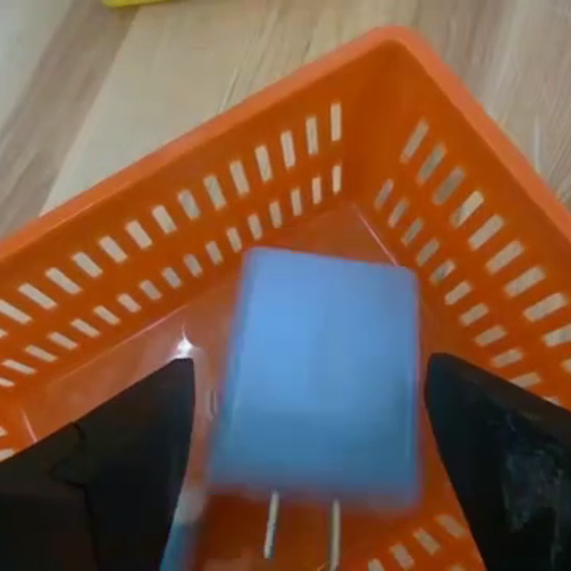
For this image, determine the depth of the light-blue plug adapter located at column 314, row 381. (in inches) Roughly is fine. Answer: Approximately 5 inches.
Is the orange basket located at column 45, row 341 positioned to the left or right of the gripper in this frame? Answer: Left.
Distance the end effector must still advance to draw level with the orange basket located at column 45, row 341? (in inches) Roughly is fine. Answer: Approximately 1 inch.
